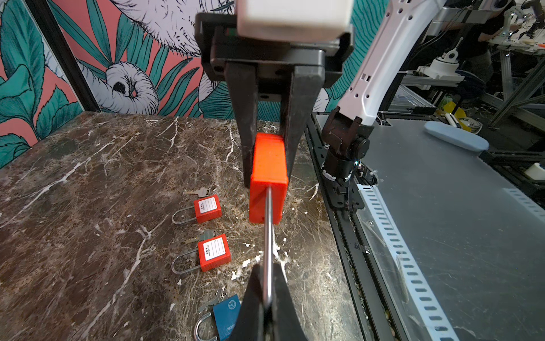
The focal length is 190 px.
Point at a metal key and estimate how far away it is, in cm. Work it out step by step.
Location: (209, 233)
Edges: (184, 241), (214, 231)
Span in pixels = √((214 − 184)² + (241 − 231)²) = 32 px
Real span ≈ 5.2 cm
Distance from the camera = focal length × real span / span in pixels = 190 × 5.2 / 32 = 30.9 cm
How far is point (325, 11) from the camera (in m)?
0.067
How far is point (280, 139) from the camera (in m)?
0.132
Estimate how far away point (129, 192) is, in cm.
39.6
